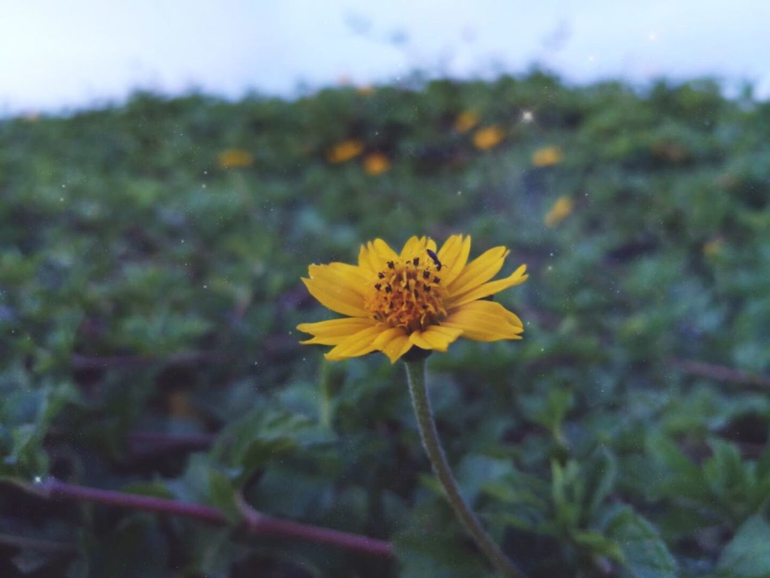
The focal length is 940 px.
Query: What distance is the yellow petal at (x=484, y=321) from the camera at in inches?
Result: 4.3 inches
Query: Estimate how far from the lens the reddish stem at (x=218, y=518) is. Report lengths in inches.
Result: 5.0 inches
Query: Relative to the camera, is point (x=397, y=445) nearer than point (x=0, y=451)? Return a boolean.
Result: false
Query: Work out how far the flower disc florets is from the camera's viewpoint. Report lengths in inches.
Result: 4.6 inches
